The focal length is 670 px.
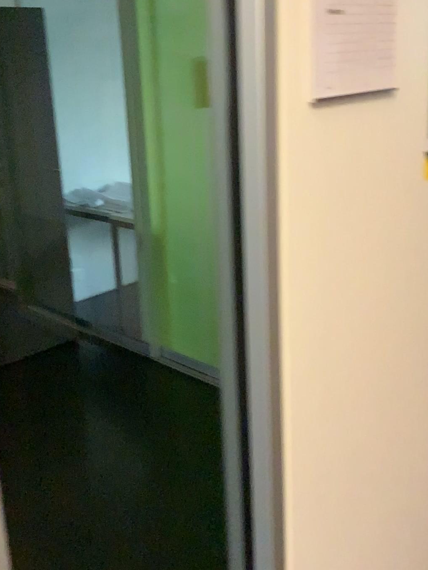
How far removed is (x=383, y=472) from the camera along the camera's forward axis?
1.23 m

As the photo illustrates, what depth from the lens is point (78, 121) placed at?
4378 millimetres

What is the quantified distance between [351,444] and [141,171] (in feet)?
8.17

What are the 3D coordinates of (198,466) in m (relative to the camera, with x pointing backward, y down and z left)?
(-2.76, 0.73, 0.07)

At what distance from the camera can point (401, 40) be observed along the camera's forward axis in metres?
1.00

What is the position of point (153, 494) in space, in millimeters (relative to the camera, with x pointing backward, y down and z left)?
(-2570, 788, 228)

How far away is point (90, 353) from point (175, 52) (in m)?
1.75

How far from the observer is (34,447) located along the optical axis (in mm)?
2876

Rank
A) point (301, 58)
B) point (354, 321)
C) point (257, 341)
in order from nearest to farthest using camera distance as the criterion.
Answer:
1. point (301, 58)
2. point (257, 341)
3. point (354, 321)

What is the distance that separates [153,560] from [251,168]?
1.76 meters

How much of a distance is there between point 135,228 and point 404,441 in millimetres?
2448

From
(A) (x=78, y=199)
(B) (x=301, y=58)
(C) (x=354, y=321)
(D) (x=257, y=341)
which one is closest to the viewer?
(B) (x=301, y=58)

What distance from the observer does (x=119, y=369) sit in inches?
144

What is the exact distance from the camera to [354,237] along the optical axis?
3.32 ft

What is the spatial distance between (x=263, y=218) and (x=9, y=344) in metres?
3.12

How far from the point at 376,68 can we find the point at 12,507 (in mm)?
2146

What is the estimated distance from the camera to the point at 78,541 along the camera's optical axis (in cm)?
232

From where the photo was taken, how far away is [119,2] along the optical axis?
3.23 meters

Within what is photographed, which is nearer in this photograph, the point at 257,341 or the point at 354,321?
the point at 257,341

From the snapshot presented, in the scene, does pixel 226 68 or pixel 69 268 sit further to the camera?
pixel 69 268

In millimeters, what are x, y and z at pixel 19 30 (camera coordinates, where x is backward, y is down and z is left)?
(-3359, -1322, 1012)

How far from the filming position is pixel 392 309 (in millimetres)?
1144

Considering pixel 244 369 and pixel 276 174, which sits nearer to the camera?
pixel 276 174
